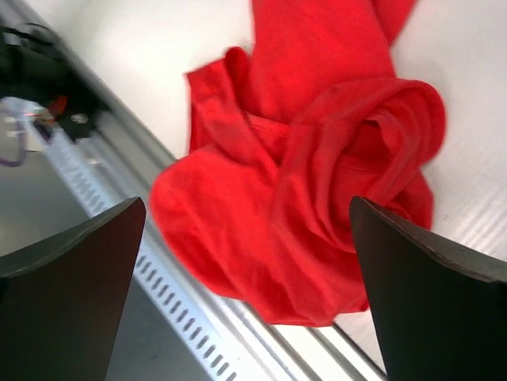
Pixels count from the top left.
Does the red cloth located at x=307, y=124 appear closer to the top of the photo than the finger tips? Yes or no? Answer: Yes.
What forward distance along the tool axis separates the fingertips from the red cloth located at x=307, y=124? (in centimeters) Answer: 11.6 cm.
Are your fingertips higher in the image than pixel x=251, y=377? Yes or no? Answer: Yes.
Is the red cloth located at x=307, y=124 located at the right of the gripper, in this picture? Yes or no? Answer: Yes.
